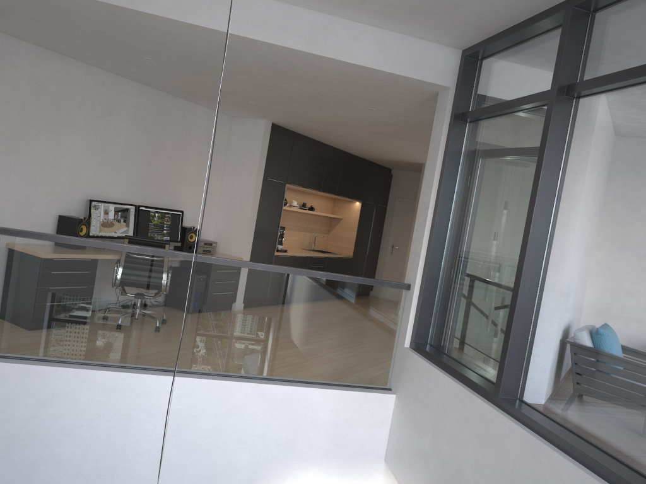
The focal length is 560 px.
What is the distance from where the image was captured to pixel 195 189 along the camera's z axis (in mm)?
7639

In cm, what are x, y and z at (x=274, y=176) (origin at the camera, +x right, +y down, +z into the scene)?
(-71, -96, 812)

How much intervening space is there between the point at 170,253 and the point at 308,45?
1819 millimetres

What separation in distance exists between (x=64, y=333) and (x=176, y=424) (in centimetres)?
104

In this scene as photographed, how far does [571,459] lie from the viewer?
265cm

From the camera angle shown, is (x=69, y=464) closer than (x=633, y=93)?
No

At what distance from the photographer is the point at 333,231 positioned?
11.0 meters

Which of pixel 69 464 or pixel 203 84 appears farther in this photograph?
pixel 203 84

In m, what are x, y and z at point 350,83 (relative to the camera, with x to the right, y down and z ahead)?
(0.24, -1.37, 4.84)

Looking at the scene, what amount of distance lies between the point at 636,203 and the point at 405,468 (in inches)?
101

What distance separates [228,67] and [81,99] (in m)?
1.96

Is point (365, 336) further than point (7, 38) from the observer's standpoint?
No

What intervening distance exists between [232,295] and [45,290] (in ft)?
4.26

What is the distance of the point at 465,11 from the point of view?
11.9 ft

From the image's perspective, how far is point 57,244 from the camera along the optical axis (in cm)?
389

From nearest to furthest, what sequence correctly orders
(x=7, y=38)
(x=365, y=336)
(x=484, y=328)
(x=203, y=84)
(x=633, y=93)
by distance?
(x=633, y=93) < (x=484, y=328) < (x=365, y=336) < (x=7, y=38) < (x=203, y=84)

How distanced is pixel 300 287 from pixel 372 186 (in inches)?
270

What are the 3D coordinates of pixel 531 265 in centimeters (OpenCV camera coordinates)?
(121, 14, 326)

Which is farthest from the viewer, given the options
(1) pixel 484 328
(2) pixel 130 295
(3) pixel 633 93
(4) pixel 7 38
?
(4) pixel 7 38

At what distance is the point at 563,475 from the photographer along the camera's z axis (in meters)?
2.64

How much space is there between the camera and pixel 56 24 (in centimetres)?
453

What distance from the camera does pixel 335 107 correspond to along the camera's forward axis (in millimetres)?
6029

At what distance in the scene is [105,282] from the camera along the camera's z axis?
399cm
